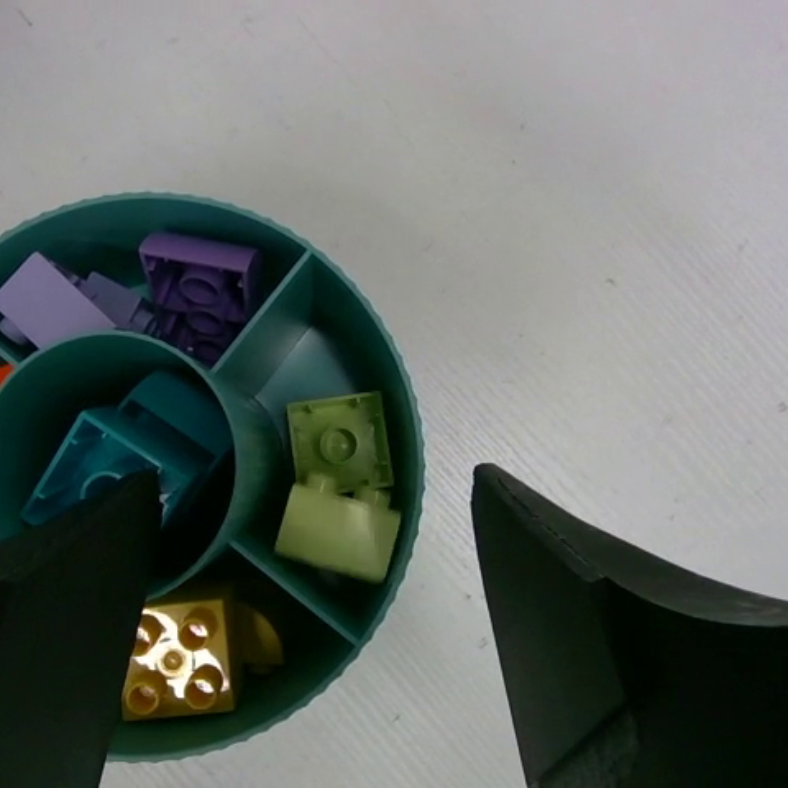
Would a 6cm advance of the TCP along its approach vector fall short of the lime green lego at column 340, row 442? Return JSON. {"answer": false}
